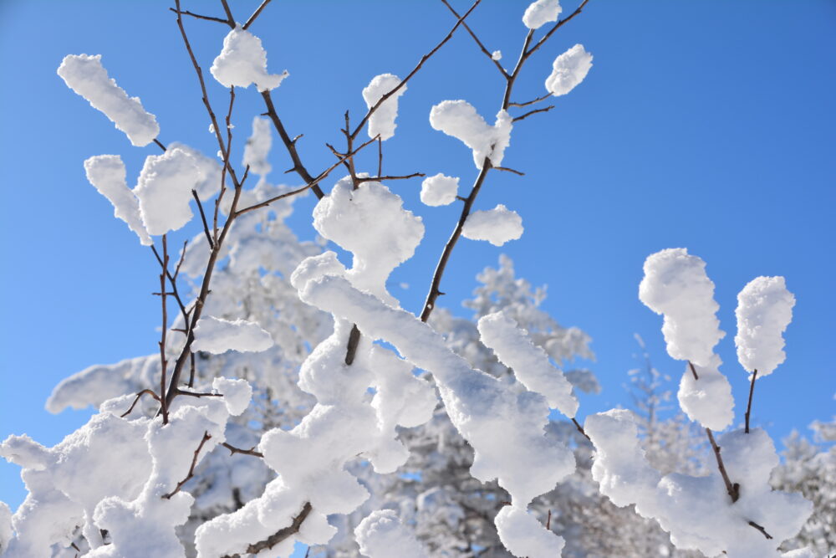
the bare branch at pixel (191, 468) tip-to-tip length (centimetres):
7
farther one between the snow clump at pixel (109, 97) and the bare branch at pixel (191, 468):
snow clump
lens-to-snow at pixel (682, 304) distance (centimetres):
66
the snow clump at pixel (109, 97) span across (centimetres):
3
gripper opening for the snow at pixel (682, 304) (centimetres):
5
